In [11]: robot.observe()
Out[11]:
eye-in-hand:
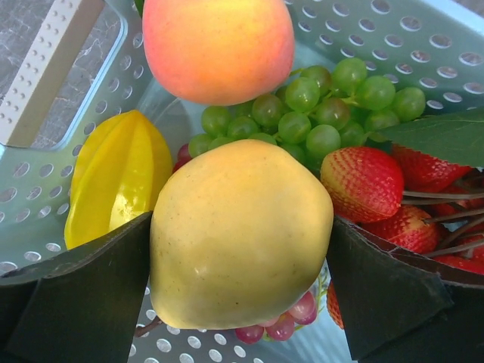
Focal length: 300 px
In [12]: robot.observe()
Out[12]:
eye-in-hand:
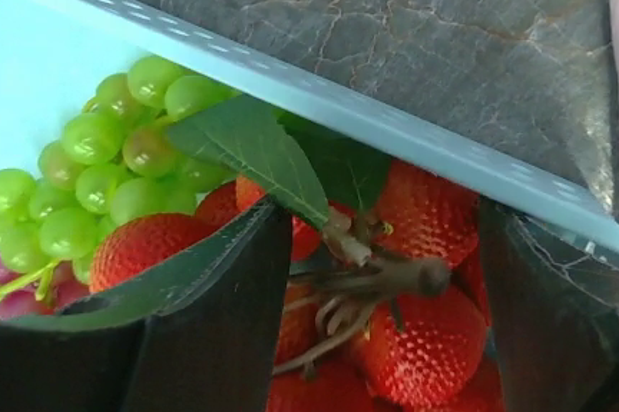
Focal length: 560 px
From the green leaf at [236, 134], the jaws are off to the right as seen in the photo.
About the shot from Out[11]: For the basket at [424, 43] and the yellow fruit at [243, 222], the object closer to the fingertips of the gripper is the yellow fruit.
